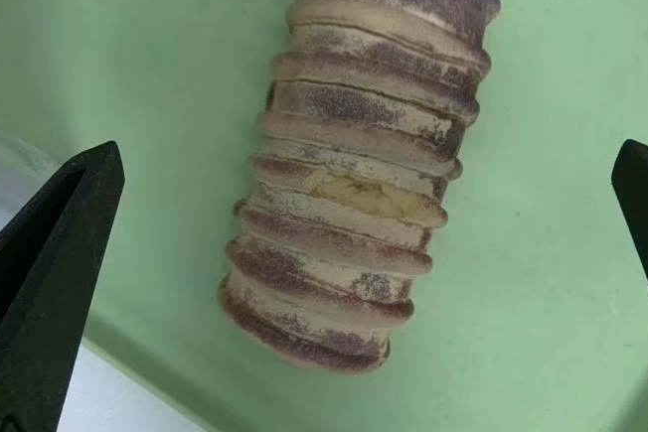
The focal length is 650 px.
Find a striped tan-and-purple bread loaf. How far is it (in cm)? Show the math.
Position in the image: (369, 114)
Endpoints: (265, 110), (461, 168)
Size in the image = √((461 − 265)² + (168 − 110)²) = 204 px
True size ≈ 6.5 cm
Depth = focal length × true size ÷ size in the image = 650 × 6.5 ÷ 204 = 20.7 cm
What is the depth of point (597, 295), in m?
0.234
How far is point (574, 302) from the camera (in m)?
0.233
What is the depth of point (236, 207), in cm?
20.7
